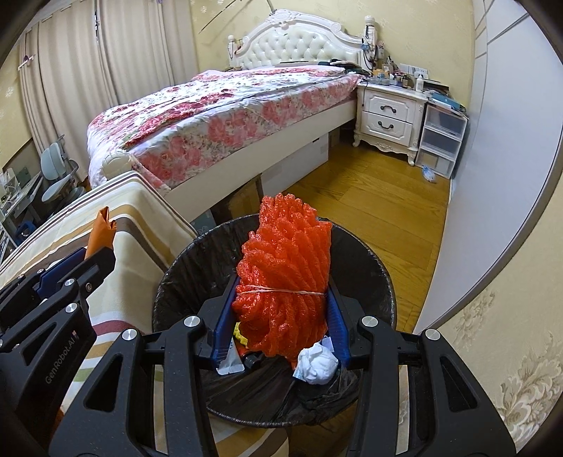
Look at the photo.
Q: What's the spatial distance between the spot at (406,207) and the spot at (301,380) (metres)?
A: Approximately 1.149m.
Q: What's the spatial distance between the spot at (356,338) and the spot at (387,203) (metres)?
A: Approximately 1.220m.
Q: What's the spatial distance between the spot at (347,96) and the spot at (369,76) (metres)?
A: Approximately 0.413m.
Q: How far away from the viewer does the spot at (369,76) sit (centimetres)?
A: About 134.9cm from the camera.
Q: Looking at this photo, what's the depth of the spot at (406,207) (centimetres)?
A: Close to 109.6cm.
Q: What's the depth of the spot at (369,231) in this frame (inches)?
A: Around 39.4in.
